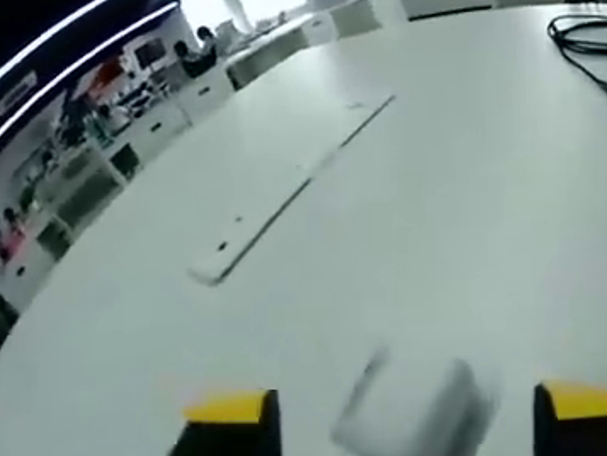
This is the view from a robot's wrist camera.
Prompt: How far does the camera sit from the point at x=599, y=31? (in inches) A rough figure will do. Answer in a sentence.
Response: The z-distance from the camera to the point at x=599, y=31 is 13 in.

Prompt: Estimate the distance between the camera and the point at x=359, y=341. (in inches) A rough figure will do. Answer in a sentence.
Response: In this image, the depth of the point at x=359, y=341 is roughly 7 in.

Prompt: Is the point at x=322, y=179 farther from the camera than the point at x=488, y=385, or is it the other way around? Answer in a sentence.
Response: As for the point at x=322, y=179 and the point at x=488, y=385, the farther away is the point at x=322, y=179.

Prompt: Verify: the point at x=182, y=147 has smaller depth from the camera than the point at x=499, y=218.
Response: No

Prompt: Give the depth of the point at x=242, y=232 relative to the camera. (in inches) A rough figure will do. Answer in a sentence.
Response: Seen from the camera, the point at x=242, y=232 lies at a depth of 13 in.

